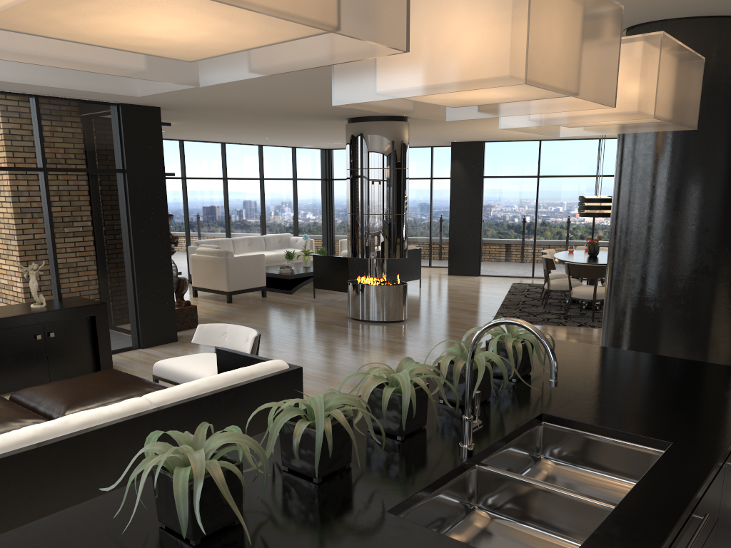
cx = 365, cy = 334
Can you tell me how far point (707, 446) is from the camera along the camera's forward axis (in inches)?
75.0

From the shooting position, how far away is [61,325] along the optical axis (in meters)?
6.02

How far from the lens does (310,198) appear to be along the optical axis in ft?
48.6

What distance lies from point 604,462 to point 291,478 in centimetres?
106

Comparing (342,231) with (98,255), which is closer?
(98,255)

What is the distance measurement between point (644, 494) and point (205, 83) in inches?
56.3

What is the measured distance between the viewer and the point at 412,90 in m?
1.48

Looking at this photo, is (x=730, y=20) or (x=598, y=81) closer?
(x=598, y=81)

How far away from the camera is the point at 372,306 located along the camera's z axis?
8.71m

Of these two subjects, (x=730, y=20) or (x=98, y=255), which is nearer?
(x=730, y=20)

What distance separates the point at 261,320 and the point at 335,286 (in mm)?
1786

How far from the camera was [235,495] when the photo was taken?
1460mm

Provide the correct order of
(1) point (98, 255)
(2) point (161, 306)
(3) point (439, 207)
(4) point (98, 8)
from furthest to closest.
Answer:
(3) point (439, 207)
(2) point (161, 306)
(1) point (98, 255)
(4) point (98, 8)

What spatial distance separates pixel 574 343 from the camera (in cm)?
316

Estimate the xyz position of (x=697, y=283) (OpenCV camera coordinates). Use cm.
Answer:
(198, -30, 376)

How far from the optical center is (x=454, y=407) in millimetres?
2248

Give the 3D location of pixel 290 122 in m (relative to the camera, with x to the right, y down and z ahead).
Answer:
(-1.06, -2.99, 8.87)

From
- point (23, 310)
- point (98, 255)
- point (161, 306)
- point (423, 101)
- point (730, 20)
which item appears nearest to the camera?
point (423, 101)

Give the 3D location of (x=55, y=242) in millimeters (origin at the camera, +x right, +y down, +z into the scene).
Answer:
(-3199, -950, 6498)

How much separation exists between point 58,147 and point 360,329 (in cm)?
408

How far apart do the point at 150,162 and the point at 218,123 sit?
85.9 inches

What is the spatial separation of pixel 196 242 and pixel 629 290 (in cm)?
975

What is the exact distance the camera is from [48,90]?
593 cm
